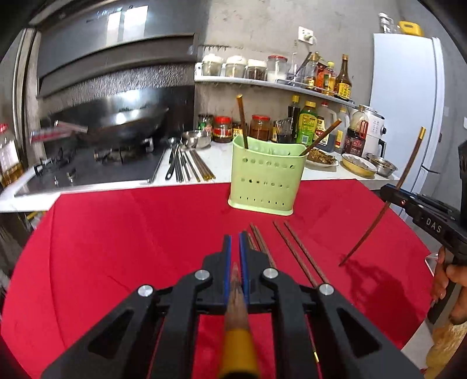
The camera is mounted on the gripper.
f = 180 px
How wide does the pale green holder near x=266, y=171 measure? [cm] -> 13.2 centimetres
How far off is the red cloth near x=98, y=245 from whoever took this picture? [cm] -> 24.6 centimetres
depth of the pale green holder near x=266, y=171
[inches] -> 12.7 inches
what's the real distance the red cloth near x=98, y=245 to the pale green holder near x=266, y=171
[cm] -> 33.9 centimetres
